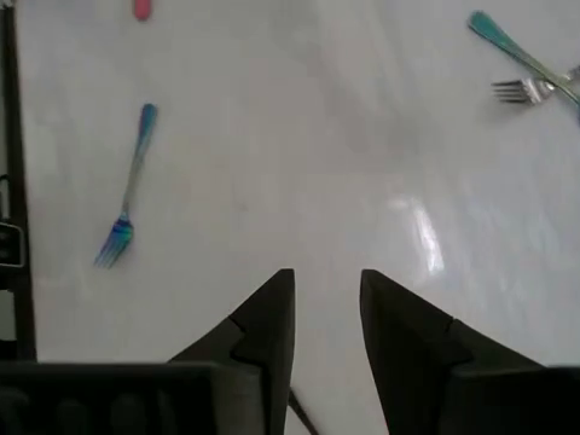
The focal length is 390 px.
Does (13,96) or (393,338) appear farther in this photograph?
(13,96)

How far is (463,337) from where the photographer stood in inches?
2.61

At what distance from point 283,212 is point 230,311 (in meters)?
0.108

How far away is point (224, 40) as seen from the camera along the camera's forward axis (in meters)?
0.453

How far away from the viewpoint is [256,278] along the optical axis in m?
0.373

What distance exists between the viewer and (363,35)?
0.426 meters

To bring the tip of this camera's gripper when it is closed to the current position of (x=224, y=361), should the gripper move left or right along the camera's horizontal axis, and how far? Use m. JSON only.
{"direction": "left", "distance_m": 0.022}

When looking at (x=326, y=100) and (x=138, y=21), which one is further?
(x=138, y=21)

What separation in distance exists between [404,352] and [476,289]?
306 mm

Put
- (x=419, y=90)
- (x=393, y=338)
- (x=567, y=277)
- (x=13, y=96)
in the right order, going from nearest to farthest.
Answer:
1. (x=393, y=338)
2. (x=567, y=277)
3. (x=419, y=90)
4. (x=13, y=96)

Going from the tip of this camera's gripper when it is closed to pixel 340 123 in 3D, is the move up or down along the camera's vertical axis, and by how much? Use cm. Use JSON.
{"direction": "up", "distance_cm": 11.6}

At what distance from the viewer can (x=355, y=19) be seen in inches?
17.06

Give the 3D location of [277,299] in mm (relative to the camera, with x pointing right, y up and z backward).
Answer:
(-3, -17, -83)

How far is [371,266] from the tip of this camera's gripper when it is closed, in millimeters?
260

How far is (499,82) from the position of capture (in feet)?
1.268

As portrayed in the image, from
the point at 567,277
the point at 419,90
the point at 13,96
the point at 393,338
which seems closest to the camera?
the point at 393,338

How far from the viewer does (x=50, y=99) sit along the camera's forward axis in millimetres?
468

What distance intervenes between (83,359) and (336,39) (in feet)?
1.394

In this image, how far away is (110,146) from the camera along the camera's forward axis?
436 millimetres

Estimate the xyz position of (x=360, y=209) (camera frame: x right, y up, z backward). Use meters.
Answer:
(0.068, 0.008, -0.374)

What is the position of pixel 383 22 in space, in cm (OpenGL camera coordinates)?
(10.4, 21.6, -42.7)

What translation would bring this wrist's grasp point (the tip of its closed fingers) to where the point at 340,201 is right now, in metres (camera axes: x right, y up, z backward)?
(0.037, 0.035, -0.271)

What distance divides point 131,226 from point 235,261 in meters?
0.120

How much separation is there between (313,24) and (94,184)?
0.992 ft

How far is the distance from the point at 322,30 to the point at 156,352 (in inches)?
15.05

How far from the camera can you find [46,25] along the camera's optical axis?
50.1 cm

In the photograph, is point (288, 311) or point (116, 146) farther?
point (116, 146)
